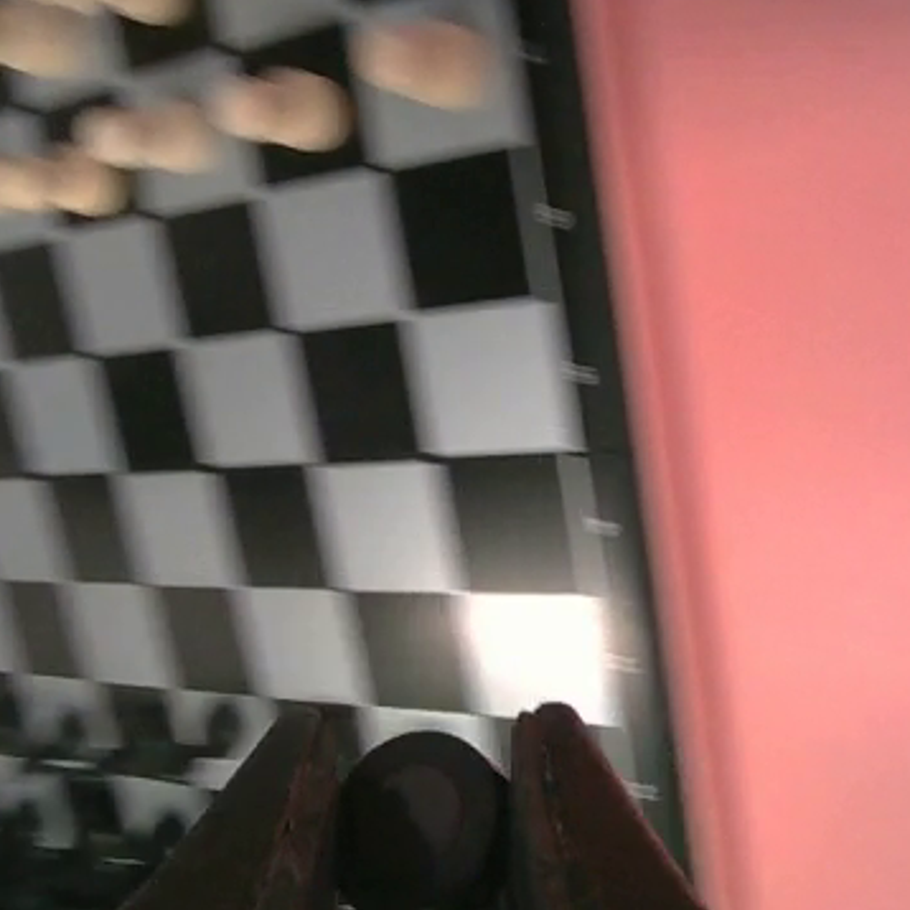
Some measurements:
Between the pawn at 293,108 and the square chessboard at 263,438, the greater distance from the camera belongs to the square chessboard.
